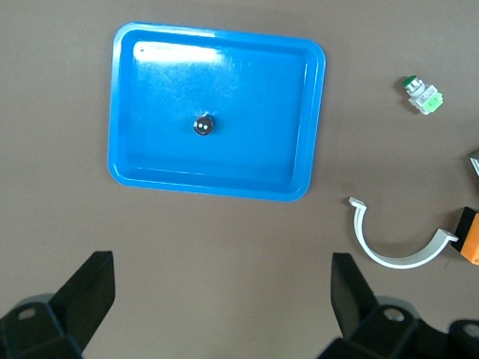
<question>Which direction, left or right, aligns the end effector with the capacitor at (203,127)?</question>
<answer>left</answer>
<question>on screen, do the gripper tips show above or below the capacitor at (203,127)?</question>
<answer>below</answer>
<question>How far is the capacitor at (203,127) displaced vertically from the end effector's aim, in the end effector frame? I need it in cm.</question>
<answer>up 3.8 centimeters</answer>
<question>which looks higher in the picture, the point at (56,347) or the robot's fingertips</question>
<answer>the robot's fingertips</answer>
